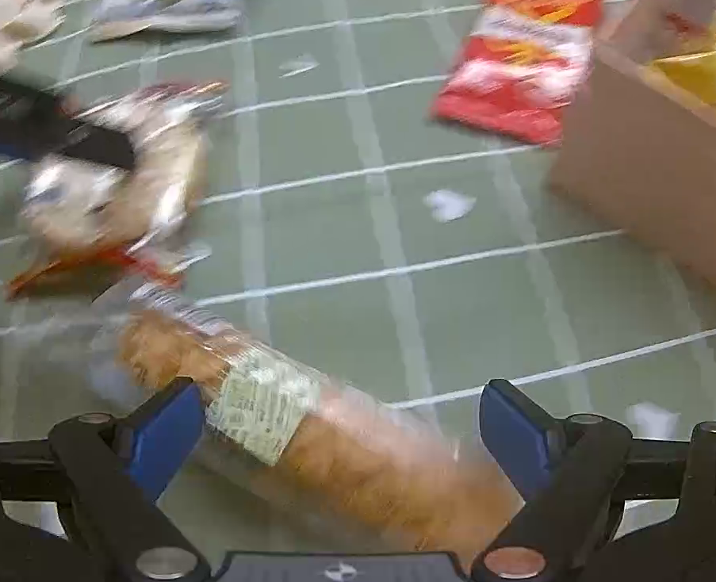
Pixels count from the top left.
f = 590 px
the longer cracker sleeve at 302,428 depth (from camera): 136 mm
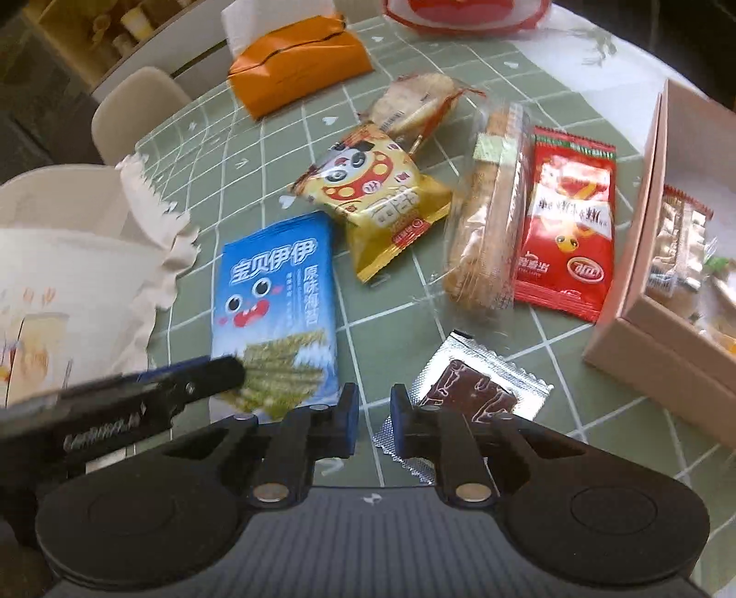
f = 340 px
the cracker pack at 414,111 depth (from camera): 224 mm
